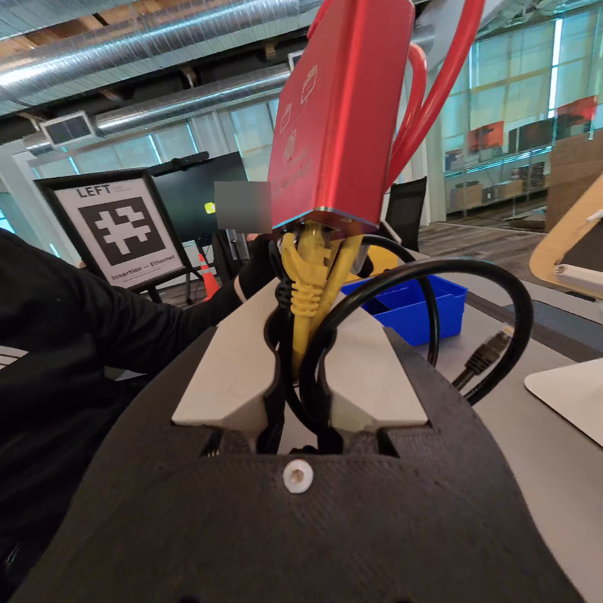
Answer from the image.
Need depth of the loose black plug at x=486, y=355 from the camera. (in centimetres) 12.6 centimetres
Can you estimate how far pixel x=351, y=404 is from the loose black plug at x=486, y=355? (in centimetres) 9.9 centimetres
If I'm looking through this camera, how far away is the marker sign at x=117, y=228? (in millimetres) 677 millimetres
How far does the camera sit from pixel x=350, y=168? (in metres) 0.072 metres
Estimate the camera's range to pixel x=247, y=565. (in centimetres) 3.9 centimetres
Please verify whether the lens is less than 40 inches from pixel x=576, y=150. no
